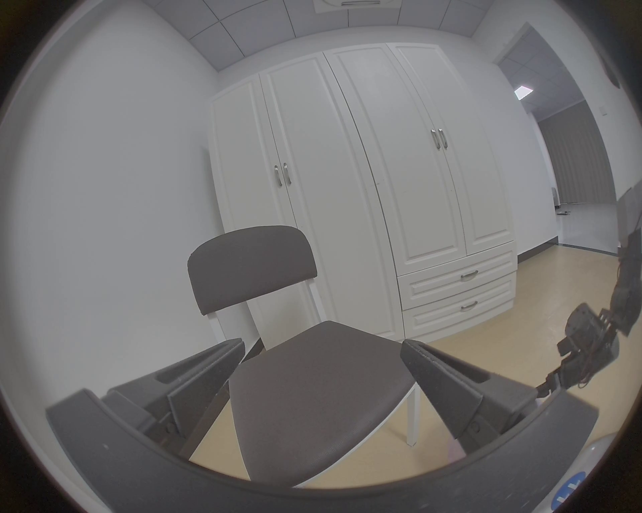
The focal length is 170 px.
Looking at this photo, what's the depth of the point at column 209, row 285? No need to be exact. 41 centimetres, roughly.
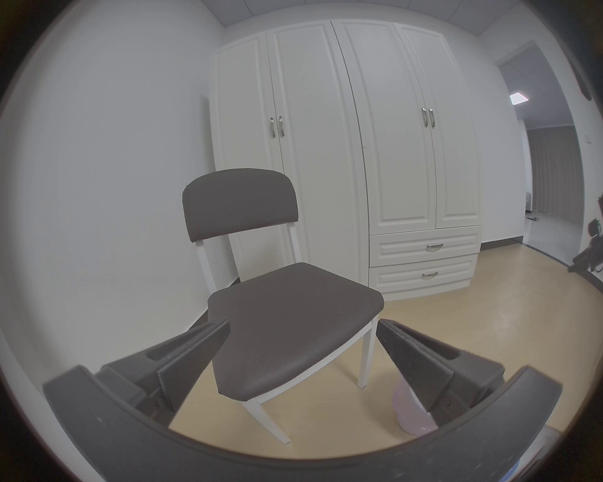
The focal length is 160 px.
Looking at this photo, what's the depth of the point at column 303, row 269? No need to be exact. 55 centimetres, roughly.
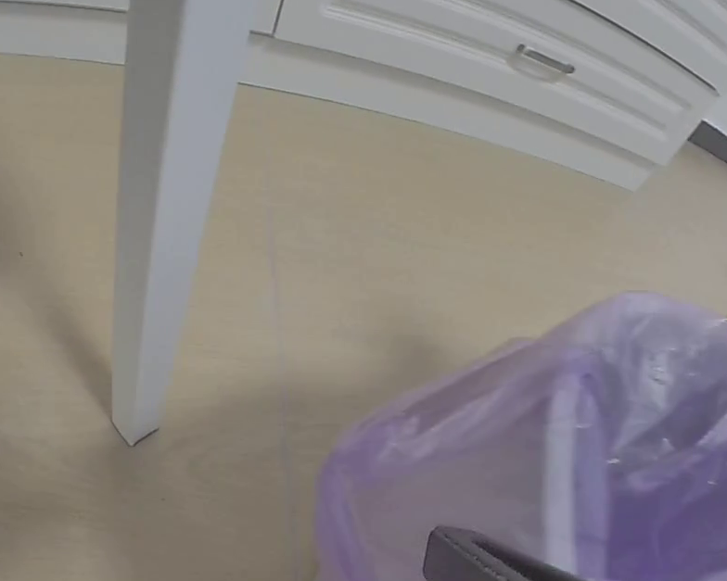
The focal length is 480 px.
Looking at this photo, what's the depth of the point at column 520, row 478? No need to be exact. 13 centimetres, roughly.
